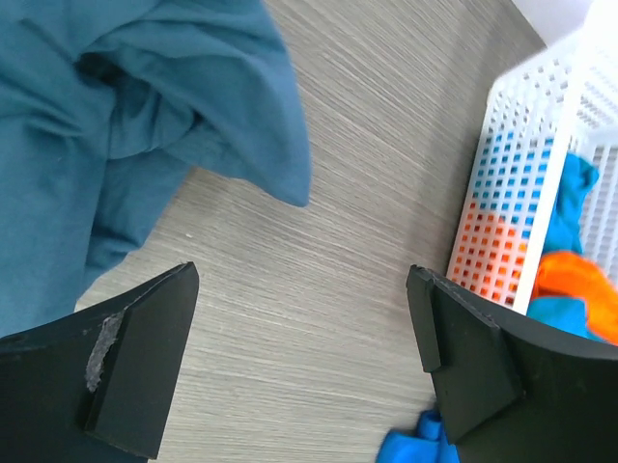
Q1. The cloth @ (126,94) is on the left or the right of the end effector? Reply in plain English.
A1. From the hand's current position, the cloth @ (126,94) is to the left.

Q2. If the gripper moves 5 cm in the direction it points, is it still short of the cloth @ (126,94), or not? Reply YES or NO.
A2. YES

